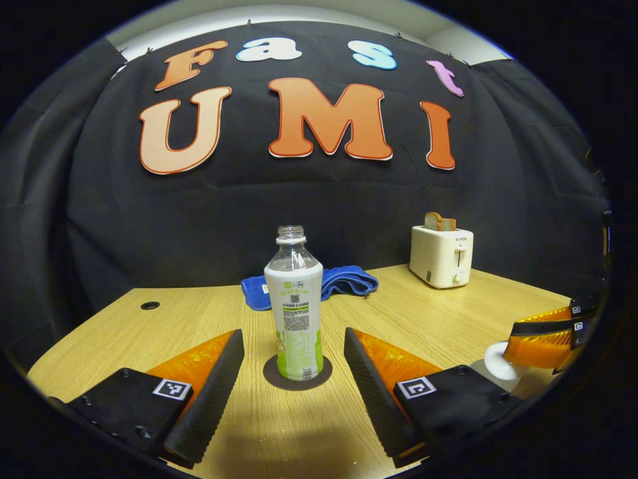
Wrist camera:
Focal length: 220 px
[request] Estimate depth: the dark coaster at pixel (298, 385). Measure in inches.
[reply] 7.9
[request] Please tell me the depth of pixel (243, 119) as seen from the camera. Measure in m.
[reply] 0.461
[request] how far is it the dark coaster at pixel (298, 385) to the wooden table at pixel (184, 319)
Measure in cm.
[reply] 28.4
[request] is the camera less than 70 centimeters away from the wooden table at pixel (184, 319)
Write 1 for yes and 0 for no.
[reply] 1
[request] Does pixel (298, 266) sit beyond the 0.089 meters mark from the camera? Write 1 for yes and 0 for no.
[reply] 1
